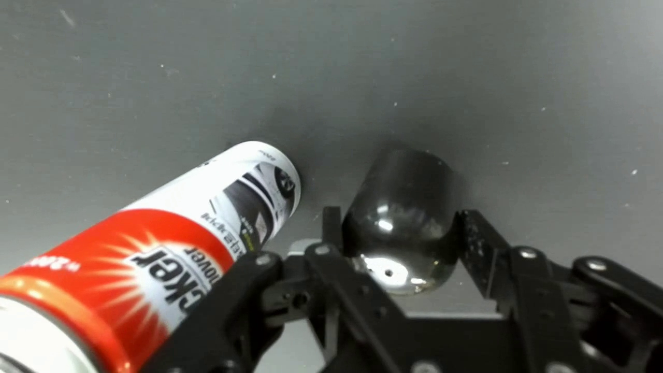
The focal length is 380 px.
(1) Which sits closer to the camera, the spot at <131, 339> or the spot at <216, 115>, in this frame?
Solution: The spot at <131, 339>
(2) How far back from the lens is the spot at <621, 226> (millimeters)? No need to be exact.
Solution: About 188 mm
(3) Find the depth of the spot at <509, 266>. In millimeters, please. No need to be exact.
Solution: About 118 mm
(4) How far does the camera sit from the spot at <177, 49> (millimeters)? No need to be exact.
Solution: About 211 mm
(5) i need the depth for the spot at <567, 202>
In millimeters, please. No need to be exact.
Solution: About 191 mm
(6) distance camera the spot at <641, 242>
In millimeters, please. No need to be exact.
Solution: About 189 mm
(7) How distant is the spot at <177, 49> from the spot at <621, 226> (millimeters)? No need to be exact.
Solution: About 249 mm
